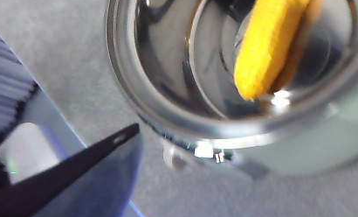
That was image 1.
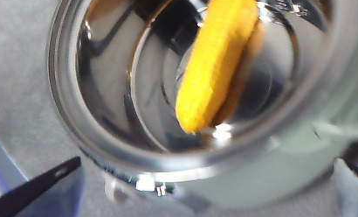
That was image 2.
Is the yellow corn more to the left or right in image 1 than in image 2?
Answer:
right
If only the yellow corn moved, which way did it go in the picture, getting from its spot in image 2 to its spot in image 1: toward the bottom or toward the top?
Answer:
toward the top
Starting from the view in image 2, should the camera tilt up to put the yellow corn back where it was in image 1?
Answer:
no
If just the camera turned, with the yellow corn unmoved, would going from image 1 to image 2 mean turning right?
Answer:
yes
